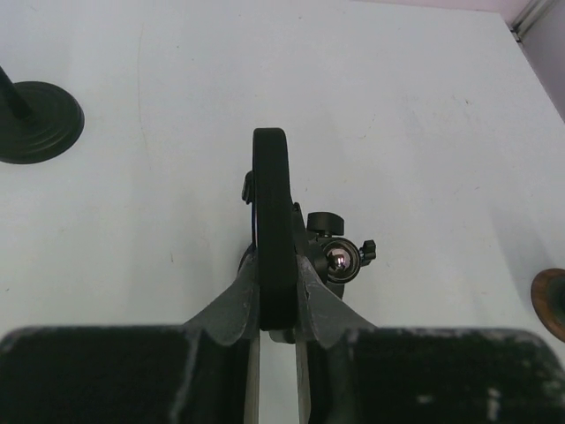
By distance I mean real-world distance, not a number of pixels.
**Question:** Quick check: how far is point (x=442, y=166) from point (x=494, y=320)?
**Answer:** Measured in 3D, the distance from point (x=442, y=166) to point (x=494, y=320) is 8.3 inches.

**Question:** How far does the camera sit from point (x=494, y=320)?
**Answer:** Looking through the camera, point (x=494, y=320) is about 15.8 inches away.

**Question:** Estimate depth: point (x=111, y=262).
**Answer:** The distance from the camera to point (x=111, y=262) is 14.1 inches.

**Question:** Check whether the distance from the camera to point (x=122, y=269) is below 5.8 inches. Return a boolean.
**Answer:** False

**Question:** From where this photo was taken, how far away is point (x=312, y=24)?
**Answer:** Measured from the camera, point (x=312, y=24) is 22.6 inches away.

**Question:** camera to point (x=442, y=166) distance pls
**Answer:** Measured from the camera, point (x=442, y=166) is 19.2 inches away.

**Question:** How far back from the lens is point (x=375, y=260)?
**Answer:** Point (x=375, y=260) lies at roughly 16.1 inches from the camera.

